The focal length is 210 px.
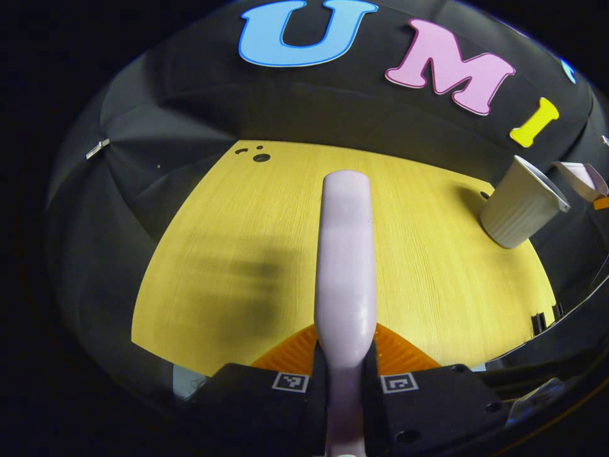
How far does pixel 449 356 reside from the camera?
0.706 feet

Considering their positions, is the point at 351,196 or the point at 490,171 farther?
the point at 490,171

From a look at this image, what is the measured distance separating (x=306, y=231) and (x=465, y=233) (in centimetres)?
41.3

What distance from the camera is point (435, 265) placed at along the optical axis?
1.141 feet

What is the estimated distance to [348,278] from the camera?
4.19 inches

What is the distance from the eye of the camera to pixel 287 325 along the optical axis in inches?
10.99

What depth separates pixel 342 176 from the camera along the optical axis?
14.0cm

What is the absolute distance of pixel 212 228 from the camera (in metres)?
0.40

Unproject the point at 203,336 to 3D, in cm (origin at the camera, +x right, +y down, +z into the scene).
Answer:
(-17.3, 19.0, 25.3)

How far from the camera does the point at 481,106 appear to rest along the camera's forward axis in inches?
13.27

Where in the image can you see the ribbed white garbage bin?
(519, 205)

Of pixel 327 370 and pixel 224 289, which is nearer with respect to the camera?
pixel 327 370

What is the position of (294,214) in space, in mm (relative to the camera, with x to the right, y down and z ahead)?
(-22, -35, 440)

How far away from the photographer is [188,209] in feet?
1.44

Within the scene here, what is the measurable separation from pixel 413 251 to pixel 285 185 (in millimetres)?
355

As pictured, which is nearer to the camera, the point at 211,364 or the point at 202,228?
the point at 211,364

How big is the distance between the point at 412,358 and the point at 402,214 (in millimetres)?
435

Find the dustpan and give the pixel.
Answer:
[581, 177]

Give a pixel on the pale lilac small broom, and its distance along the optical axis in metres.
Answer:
(344, 253), 0.113 metres

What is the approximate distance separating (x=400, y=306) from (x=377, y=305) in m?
0.04

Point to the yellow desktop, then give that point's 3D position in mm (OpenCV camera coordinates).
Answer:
[242,253], at (-118, 52, 368)
